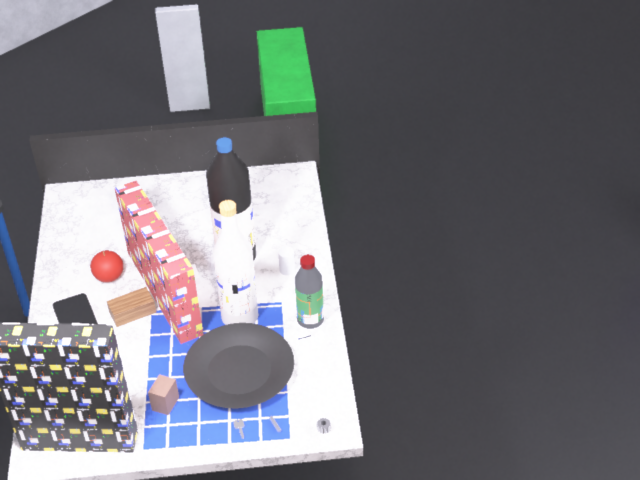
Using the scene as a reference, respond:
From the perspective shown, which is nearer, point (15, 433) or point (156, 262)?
point (15, 433)

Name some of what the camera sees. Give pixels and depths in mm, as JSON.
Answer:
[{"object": "block", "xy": [163, 394], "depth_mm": 1957}]

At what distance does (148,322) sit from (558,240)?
1.825 metres

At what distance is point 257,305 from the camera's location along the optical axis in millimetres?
2160

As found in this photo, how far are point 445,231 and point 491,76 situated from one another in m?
0.959

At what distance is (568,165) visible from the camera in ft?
12.650

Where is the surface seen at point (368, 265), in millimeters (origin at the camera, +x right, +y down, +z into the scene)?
(161, 85, 3502)

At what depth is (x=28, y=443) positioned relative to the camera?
1922 millimetres

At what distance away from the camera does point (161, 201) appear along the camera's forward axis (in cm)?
244.3

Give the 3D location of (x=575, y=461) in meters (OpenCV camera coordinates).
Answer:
(0.706, 0.612, 2.918)

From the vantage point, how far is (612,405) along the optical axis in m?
3.055

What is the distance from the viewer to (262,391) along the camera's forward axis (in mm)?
2014

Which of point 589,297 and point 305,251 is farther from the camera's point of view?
point 589,297

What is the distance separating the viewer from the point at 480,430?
3002 millimetres

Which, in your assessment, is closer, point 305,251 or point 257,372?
point 257,372

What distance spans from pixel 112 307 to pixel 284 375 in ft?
1.287

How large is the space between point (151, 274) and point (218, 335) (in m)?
0.187

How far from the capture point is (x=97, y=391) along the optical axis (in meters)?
1.810
